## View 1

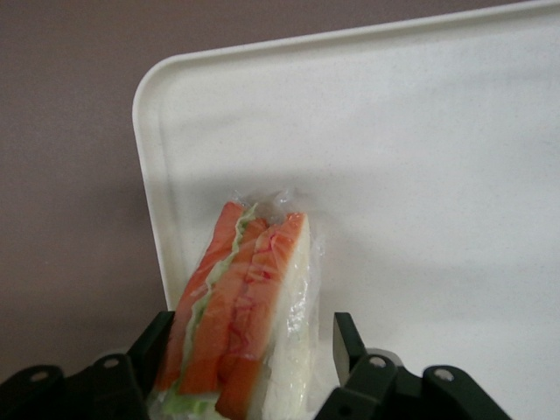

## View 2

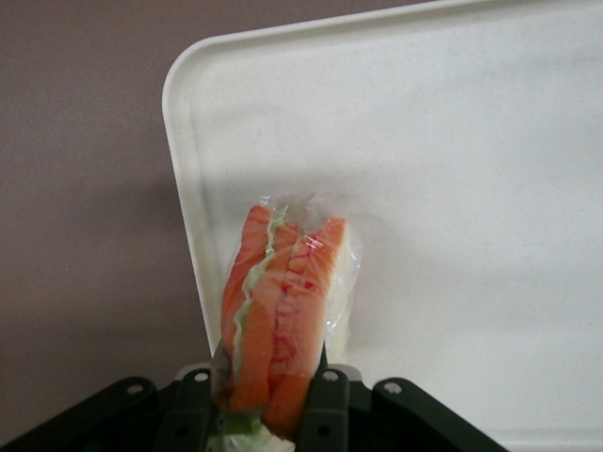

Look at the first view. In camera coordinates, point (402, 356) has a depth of 219 mm.
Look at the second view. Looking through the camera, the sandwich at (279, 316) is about 132 mm away.
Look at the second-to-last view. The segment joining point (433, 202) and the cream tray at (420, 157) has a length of 27 mm.
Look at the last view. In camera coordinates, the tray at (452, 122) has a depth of 189 mm.
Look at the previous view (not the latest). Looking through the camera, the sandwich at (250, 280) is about 158 mm away.
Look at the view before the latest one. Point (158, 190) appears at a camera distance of 211 mm.
